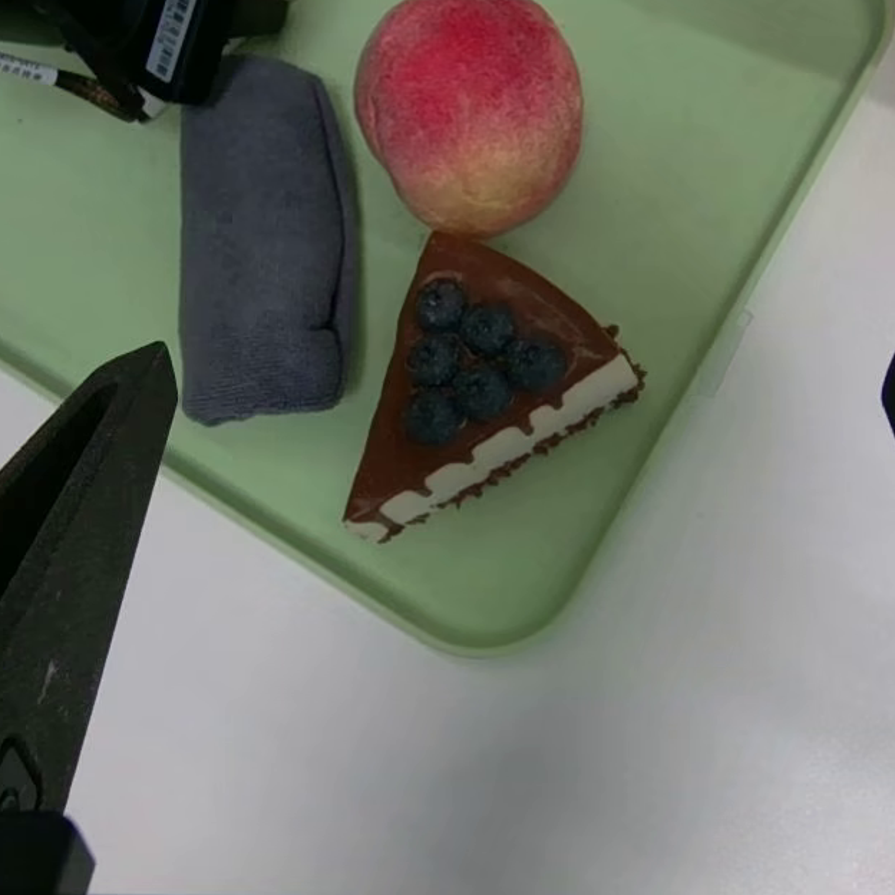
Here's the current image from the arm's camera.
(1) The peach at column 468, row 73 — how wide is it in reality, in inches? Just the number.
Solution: 2.6
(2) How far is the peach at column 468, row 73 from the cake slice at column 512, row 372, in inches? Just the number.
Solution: 3.3
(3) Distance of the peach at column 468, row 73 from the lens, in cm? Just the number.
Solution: 25.9
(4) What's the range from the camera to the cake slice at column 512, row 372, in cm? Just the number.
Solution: 25.6
